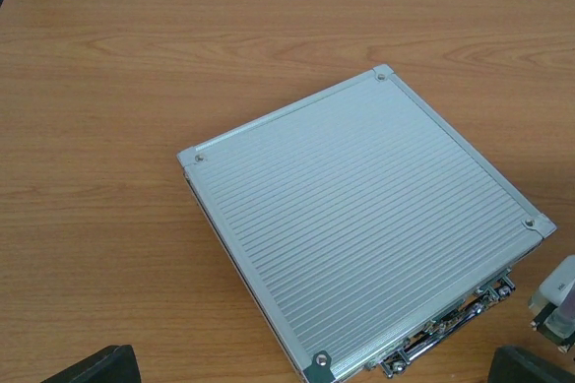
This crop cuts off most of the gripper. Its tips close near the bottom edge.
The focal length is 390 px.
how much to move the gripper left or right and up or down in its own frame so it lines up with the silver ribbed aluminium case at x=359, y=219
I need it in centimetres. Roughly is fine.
right by 3, then down by 3
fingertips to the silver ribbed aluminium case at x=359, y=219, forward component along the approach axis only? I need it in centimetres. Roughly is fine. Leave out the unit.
17
